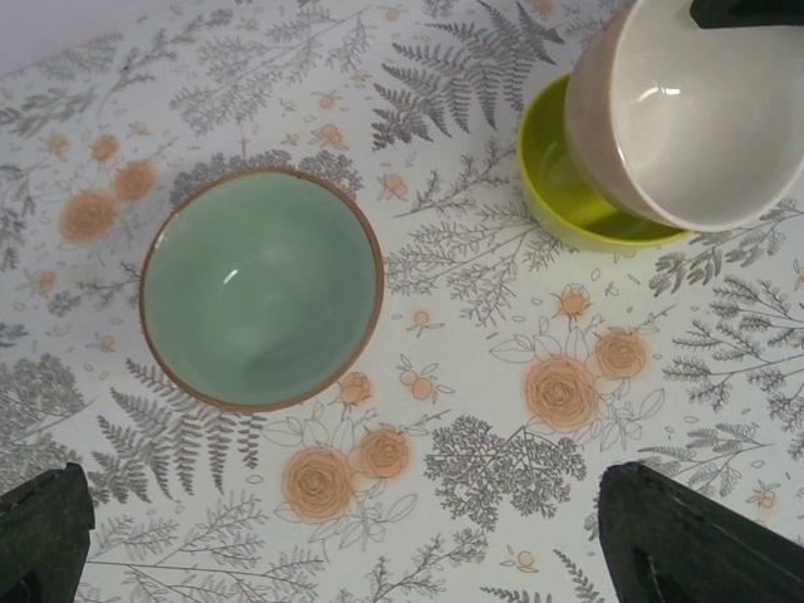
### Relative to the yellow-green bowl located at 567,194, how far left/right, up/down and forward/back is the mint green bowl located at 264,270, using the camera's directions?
left: 18.2cm, down: 4.9cm and back: 3.2cm

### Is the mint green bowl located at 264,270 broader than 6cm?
yes

